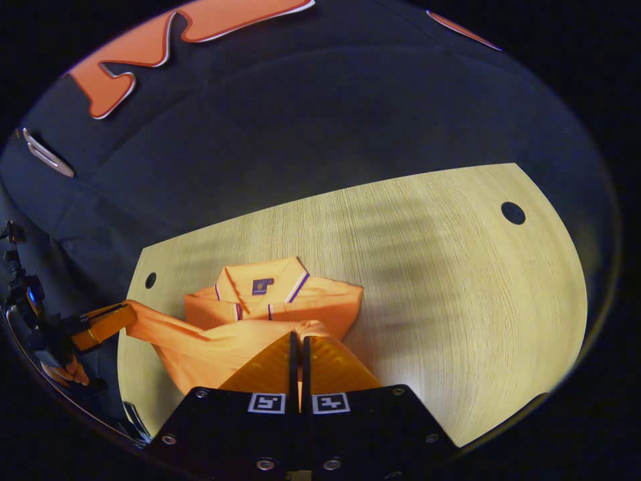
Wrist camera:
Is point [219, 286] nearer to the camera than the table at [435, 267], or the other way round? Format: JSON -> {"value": "table at [435, 267]"}
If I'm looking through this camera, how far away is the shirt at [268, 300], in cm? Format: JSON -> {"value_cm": 29.3}
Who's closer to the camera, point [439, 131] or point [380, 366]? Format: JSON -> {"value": "point [380, 366]"}
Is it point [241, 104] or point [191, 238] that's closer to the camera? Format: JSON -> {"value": "point [241, 104]"}
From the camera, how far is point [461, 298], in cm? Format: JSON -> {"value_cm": 23.1}
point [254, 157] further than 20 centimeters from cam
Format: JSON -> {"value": true}
